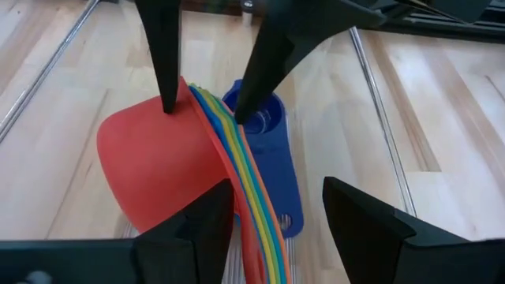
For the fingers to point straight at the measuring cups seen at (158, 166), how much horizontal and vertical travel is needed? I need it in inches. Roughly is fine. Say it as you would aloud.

two inches left, zero inches up

